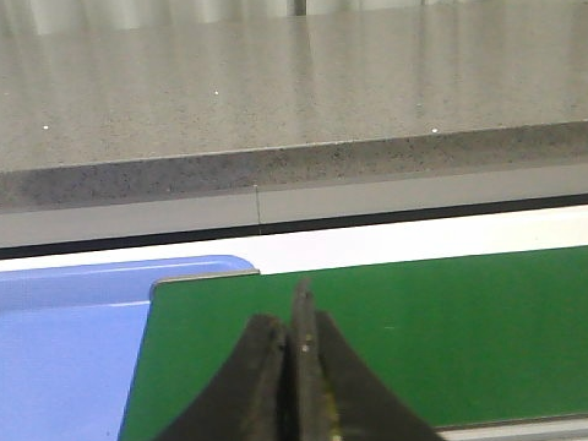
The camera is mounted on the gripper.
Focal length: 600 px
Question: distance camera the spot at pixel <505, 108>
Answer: 63.3 cm

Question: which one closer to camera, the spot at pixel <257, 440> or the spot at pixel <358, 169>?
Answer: the spot at pixel <257, 440>

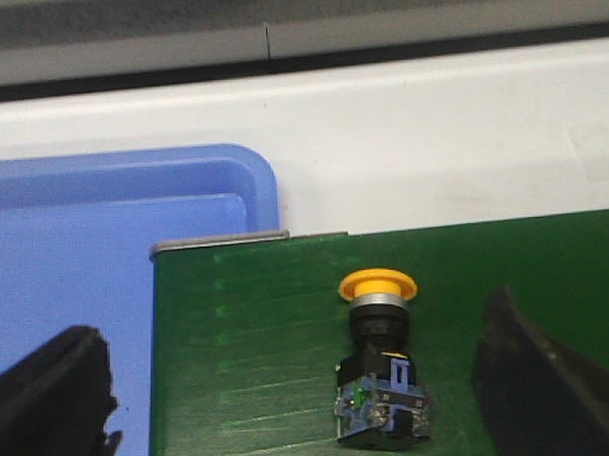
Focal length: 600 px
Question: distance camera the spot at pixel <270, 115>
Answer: 46.5 cm

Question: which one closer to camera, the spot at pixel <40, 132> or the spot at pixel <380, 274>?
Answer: the spot at pixel <380, 274>

